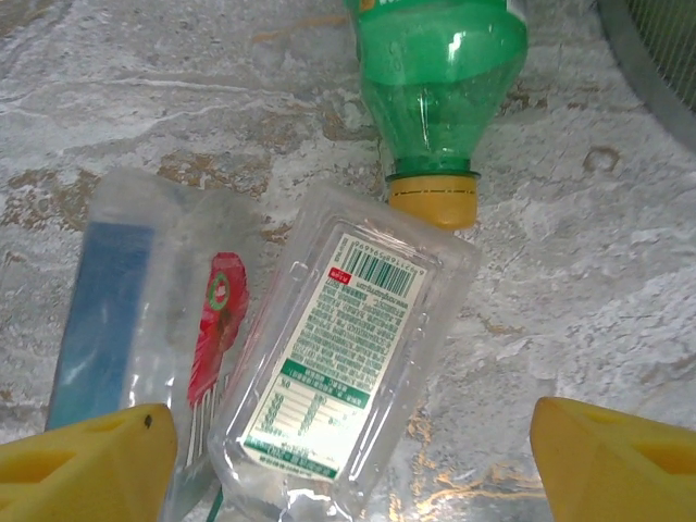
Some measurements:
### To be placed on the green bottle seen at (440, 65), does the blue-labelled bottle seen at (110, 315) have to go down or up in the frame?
Up

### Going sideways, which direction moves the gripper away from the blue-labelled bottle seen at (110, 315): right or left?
Right

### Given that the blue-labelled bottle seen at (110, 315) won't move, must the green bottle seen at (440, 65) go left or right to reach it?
Left

